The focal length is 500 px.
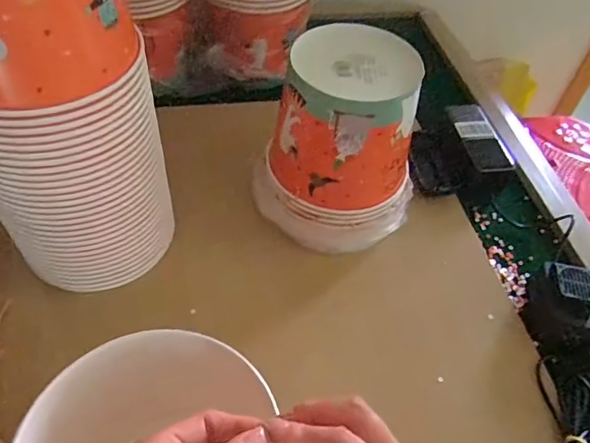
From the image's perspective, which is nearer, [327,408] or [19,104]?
[327,408]

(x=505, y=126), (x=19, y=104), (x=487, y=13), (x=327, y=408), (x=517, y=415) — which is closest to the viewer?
(x=327, y=408)

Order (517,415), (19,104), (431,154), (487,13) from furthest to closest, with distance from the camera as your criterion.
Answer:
(487,13) → (431,154) → (517,415) → (19,104)

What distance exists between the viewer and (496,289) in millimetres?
558

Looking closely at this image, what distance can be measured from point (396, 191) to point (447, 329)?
16.4cm

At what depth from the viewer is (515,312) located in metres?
0.542

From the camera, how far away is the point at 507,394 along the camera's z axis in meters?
0.497

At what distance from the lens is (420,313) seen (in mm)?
577

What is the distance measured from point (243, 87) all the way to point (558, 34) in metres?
1.013

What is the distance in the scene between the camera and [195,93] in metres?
0.757

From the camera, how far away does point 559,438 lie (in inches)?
17.98

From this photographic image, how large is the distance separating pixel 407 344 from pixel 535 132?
65.2 centimetres

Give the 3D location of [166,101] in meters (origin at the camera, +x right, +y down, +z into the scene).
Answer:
(-0.195, -0.182, 0.763)

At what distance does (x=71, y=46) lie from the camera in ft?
1.119

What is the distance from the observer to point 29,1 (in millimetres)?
310

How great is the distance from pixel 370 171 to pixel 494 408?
0.887 feet

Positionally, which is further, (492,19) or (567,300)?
(492,19)

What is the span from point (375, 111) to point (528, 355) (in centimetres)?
29.2

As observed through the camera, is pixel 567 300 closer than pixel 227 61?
Yes

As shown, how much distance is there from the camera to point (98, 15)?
0.346 m

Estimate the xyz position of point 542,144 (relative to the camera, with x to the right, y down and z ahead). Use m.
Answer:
(0.488, -0.152, 0.991)

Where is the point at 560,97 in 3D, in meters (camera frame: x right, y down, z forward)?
(0.753, -0.351, 1.429)

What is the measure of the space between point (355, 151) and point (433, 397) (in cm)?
27.9
